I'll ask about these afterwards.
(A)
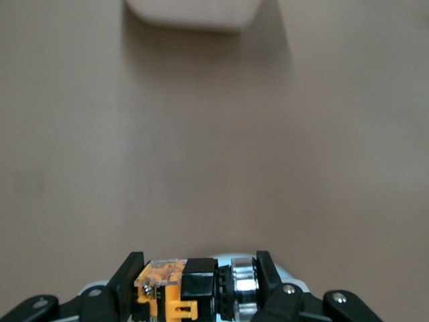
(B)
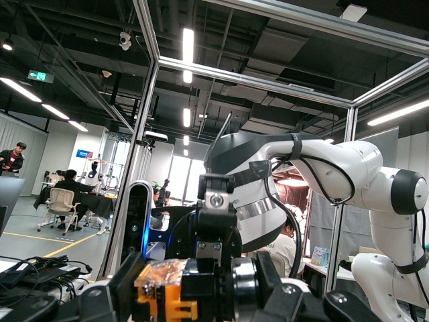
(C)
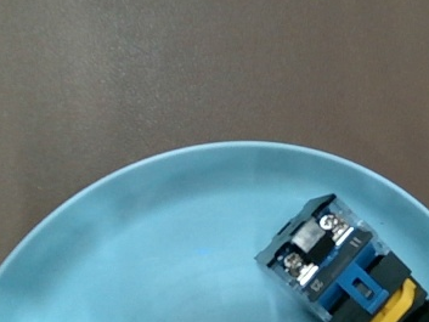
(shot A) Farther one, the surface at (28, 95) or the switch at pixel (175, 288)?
the surface at (28, 95)
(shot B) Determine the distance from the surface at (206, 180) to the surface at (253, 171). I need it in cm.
approximately 26.6 cm
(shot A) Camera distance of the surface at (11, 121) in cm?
approximately 28.6 cm
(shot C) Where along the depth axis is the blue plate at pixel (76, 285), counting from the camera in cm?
approximately 15.9 cm
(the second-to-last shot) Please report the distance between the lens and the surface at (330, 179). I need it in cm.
approximately 52.1 cm
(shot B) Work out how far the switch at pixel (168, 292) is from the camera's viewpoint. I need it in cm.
approximately 12.3 cm
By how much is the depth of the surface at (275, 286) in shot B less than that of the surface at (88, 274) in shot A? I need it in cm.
13.3 cm
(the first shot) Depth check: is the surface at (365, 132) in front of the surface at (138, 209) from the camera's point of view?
no
